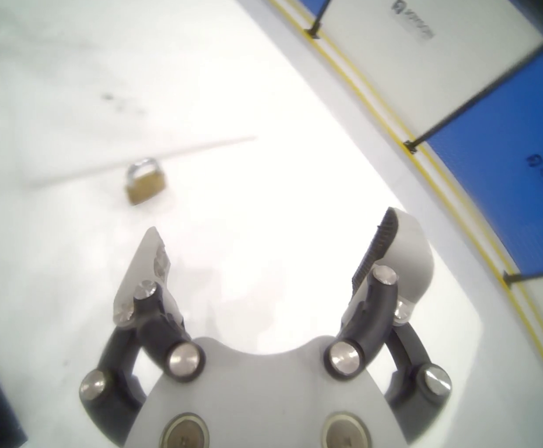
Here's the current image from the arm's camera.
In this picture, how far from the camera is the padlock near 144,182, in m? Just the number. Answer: 0.219
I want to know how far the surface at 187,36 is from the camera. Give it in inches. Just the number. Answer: 14.7
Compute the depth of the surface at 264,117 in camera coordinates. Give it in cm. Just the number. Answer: 37.4
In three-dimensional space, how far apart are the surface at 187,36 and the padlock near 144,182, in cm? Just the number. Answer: 35.1
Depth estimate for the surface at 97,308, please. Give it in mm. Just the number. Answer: 195
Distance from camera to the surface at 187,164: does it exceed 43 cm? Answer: No.
